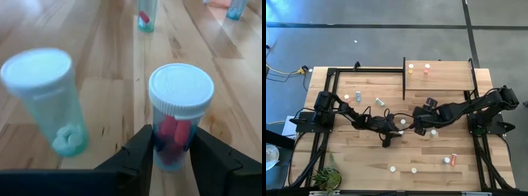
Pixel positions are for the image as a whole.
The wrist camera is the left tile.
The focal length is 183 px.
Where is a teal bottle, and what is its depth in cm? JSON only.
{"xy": [48, 104], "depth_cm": 7.6}
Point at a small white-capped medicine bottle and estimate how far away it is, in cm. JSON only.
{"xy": [174, 126], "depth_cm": 7.5}
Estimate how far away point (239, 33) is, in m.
0.264
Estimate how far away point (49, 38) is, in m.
0.200
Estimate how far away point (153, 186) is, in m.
0.108
